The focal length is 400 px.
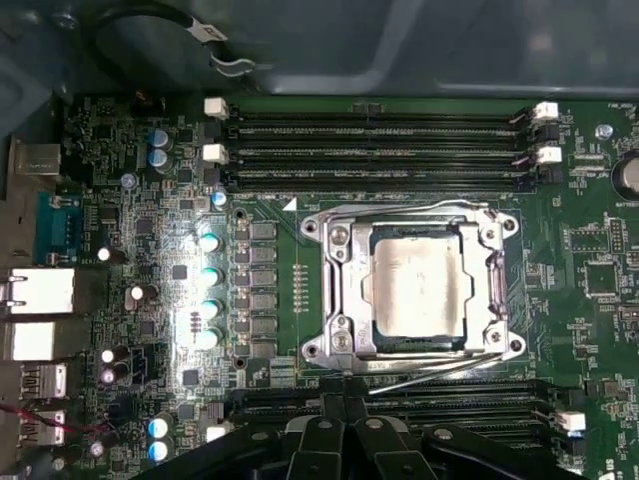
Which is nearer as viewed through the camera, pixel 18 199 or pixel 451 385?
pixel 18 199

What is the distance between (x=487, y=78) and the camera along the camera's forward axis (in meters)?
0.180

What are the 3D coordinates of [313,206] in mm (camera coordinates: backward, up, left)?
(-185, 18, 2)

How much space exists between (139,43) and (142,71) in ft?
0.066

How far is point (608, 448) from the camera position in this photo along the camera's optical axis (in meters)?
0.183

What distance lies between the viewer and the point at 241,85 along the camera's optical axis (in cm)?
18.3

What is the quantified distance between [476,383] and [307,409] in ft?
0.258

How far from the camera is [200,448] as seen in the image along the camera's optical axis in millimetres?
94

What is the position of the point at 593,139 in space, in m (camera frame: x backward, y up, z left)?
(-0.197, 0.053, -0.139)

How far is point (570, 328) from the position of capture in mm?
187

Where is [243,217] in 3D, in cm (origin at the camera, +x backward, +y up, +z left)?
(-18.3, 1.3, 3.4)

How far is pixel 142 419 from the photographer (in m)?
0.172

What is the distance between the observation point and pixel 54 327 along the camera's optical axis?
147mm

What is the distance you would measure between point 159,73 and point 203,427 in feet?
0.510

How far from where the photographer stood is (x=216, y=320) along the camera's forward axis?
0.178 m

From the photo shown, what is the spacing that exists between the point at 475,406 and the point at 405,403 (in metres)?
0.032

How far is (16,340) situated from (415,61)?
192mm

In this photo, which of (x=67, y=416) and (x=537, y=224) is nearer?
(x=67, y=416)

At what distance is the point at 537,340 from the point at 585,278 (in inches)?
1.54

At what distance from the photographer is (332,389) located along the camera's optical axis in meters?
0.152

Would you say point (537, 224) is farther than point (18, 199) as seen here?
Yes
